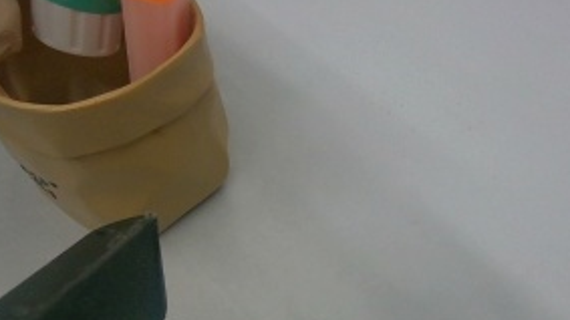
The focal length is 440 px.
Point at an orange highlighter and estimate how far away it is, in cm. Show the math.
Location: (152, 13)
Endpoints: (124, 20), (190, 16)
Span in pixels = sqrt((190 - 124)^2 + (20 - 16)^2) = 66 px
True span: about 1.8 cm
Depth = focal length * true span / span in pixels = 440 * 1.8 / 66 = 12.0 cm
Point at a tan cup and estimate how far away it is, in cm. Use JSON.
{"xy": [119, 149], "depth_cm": 12.5}
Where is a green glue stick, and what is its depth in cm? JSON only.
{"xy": [77, 25], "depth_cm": 12.9}
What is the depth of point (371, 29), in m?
0.255
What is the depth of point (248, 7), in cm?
25.6
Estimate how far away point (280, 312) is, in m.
0.161
